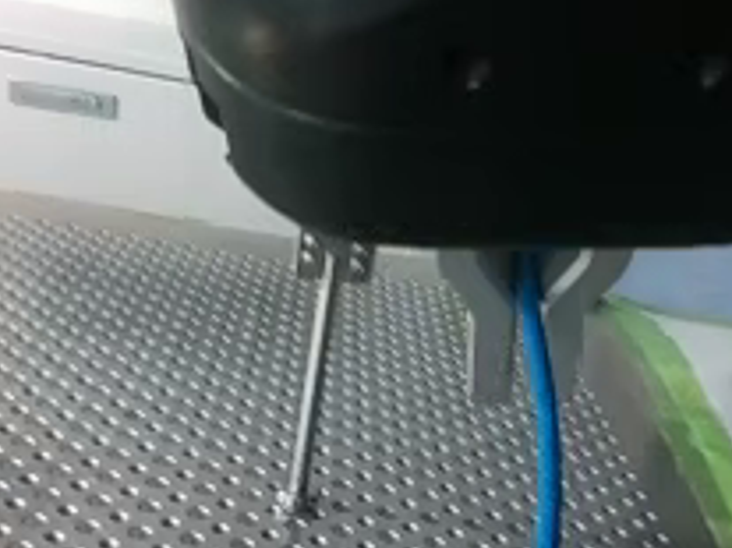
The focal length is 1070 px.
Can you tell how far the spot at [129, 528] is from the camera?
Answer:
43 cm
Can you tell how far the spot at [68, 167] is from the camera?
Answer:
126 cm
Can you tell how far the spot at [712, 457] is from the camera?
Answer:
58 cm
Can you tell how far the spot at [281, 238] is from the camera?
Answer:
82 cm
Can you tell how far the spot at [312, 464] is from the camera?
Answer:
50 cm
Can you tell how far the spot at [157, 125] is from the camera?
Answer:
125 cm
